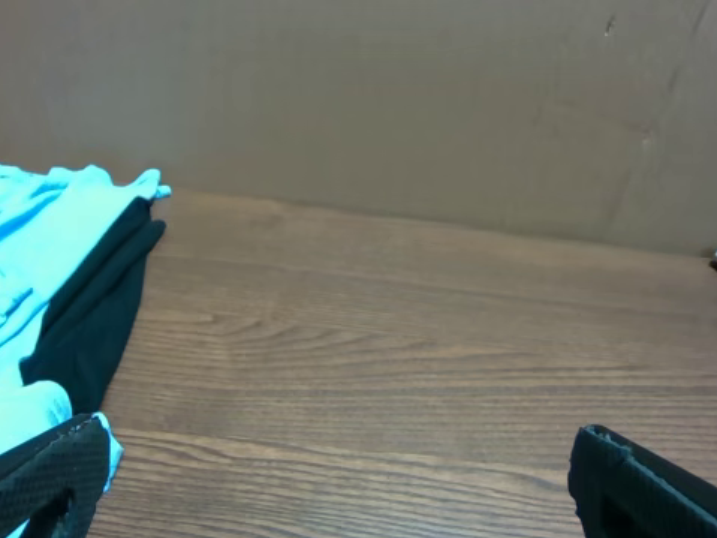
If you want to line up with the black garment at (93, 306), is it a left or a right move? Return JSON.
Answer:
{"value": "left"}
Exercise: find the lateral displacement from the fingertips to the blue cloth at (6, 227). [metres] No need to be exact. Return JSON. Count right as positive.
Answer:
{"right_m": -0.29}
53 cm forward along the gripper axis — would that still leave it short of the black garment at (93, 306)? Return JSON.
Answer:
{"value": false}
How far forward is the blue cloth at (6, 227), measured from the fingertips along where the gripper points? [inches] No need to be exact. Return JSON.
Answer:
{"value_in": 13}
